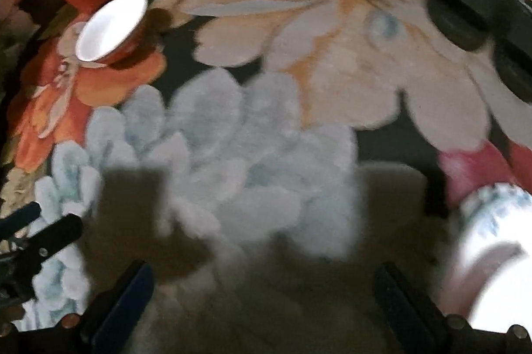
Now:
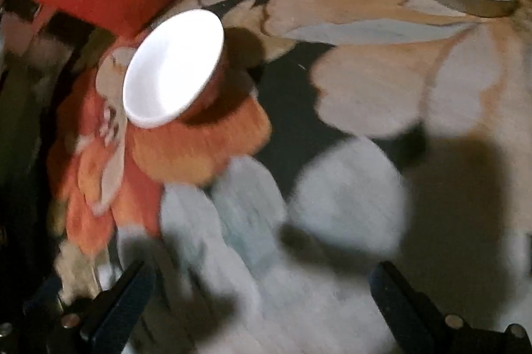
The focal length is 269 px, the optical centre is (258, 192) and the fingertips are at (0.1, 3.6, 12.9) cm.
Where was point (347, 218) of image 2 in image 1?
[200, 114]
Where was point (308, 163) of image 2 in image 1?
[182, 84]
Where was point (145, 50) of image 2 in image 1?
[96, 20]
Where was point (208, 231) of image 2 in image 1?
[115, 134]
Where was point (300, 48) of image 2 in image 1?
[194, 20]
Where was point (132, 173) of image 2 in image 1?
[73, 103]
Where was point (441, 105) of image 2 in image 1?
[279, 46]
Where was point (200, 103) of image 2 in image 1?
[121, 50]
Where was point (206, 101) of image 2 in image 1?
[126, 50]
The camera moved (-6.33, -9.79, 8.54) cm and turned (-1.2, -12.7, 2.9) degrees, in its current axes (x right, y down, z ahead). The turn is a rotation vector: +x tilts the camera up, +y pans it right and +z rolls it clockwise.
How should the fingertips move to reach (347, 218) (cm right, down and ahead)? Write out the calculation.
In image 1: (200, 114)
Lens distortion: small
Without the rotation = (200, 114) rotated by (1.2, 12.7, -2.9) degrees = (256, 111)
Disparity in y = 111 - 218 = -107 px
Pixels from centre = 111 - 192 = -81 px
Depth = (focal length × move down - pixels from centre × move ahead) / disparity = (269 × (-9.79) - (-81) × 8.54) / (-107) = (-2633.51 - (-691.74)) / (-107) = -1941.77 / (-107) = 18.1 cm
Right of the camera ≈ 6.2 cm
Down from the camera ≈ 1.8 cm
Offset = (right, down, depth) - fingertips = (6.2, 1.8, 18.1) - (0.1, 3.6, 12.9) = (6.1, -1.8, 5.2) cm
If I closed now, would that point be between the fingertips? no
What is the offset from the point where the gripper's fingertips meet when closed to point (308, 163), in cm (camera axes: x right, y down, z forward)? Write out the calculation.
In image 1: (182, 84)
Lens distortion: too large to triangulate
Estimated depth ≈ 18.8 cm
Right of the camera = (x - centre x) × depth / focal length = (308 - 258) × 18.8 / 269 = 3.5 cm
Down from the camera = (y - centre y) × depth / focal length = (163 - 192) × 18.8 / 269 = -2.0 cm
Offset = (right, down, depth) - fingertips = (3.5, -2.0, 18.8) - (0.1, 3.6, 12.9) = (3.4, -5.6, 5.9) cm
If I closed now, would that point be between the fingertips? no
